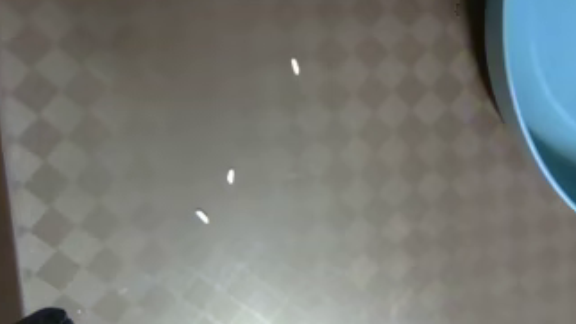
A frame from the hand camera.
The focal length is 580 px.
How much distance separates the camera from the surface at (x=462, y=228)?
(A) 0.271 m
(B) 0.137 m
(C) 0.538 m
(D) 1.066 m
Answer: A
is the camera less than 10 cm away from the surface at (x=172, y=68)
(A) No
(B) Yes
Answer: A
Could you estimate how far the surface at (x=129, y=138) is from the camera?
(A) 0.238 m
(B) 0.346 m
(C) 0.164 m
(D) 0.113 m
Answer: A
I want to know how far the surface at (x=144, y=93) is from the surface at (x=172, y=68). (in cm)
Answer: 1.5 cm
